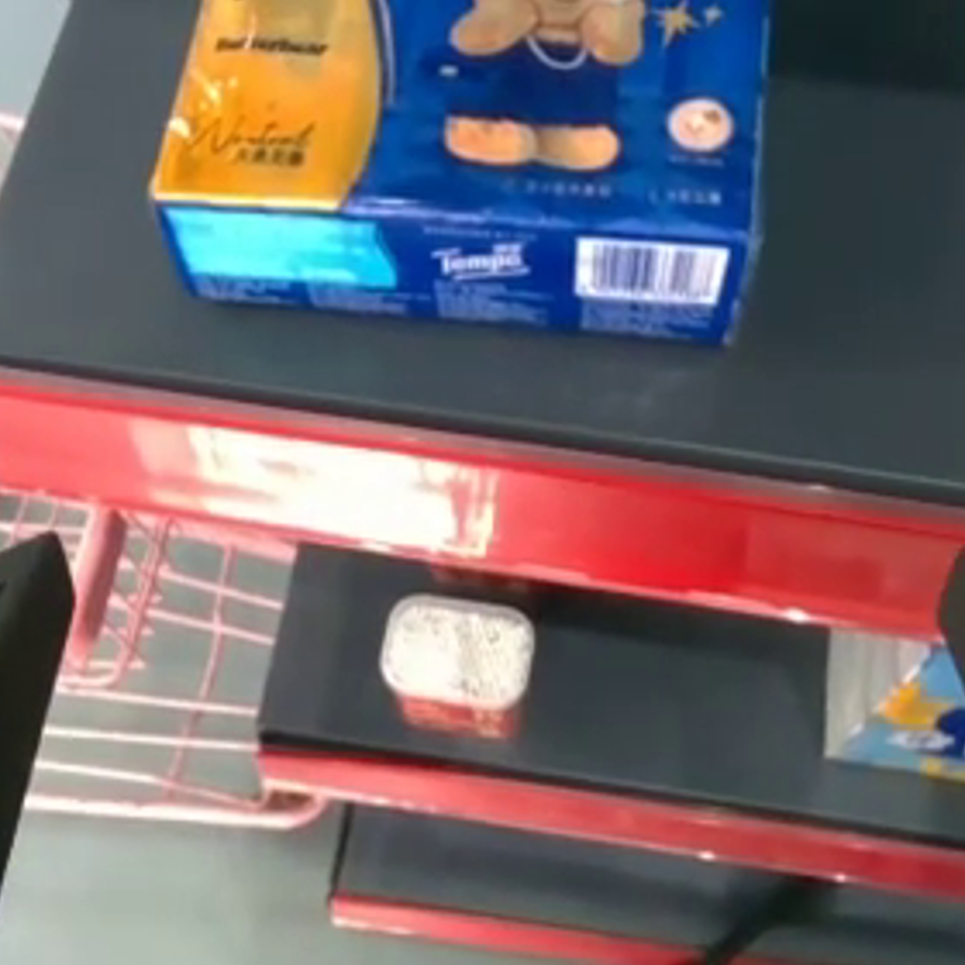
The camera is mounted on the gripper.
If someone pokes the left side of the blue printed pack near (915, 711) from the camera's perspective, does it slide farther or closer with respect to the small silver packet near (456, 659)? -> farther
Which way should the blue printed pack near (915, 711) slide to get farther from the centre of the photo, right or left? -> right
